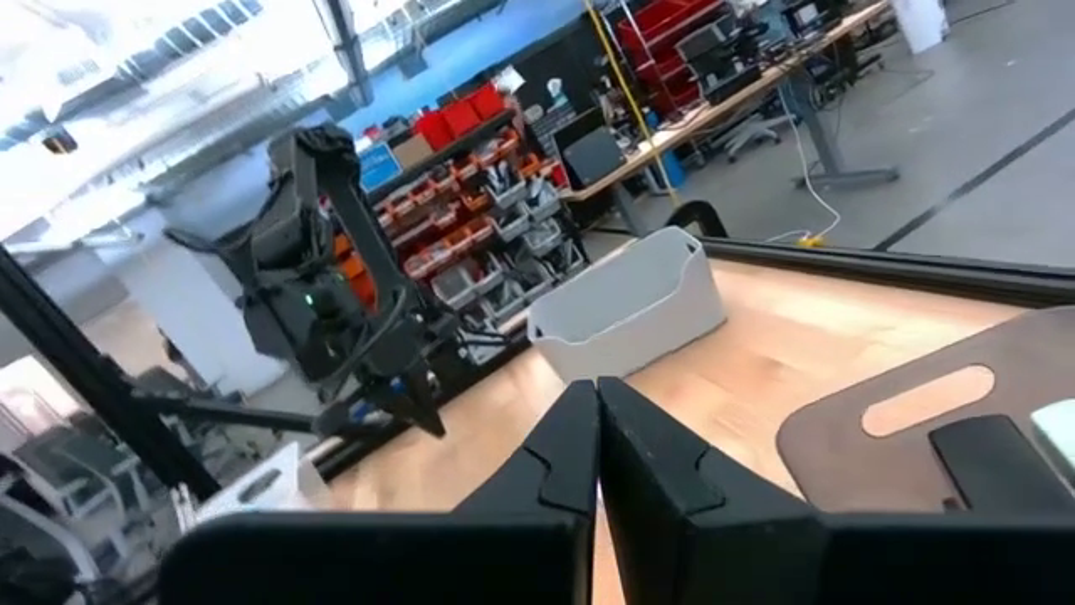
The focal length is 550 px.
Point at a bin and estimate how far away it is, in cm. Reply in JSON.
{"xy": [592, 313], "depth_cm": 65.2}
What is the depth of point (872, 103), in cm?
375.4
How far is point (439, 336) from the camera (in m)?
0.58
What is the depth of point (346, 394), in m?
0.54
